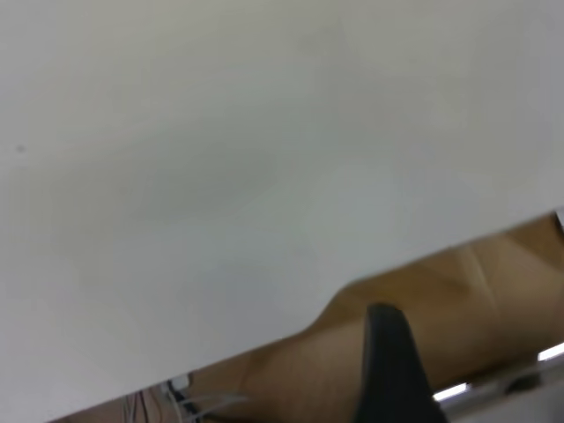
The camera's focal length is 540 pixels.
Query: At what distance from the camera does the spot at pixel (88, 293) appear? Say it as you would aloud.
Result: Four hundred seventy-one millimetres
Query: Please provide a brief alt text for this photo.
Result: Blurry view of a pale surface's edge above a brown floor
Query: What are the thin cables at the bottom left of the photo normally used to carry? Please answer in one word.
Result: Electricity
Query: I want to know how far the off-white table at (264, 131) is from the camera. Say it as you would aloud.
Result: Five hundred millimetres
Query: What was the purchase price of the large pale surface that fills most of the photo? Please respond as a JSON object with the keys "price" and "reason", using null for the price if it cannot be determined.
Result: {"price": null, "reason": "The purchase price cannot be determined from the photo."}
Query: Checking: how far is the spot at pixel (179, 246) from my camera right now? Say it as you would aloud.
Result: Four hundred seventy-eight millimetres
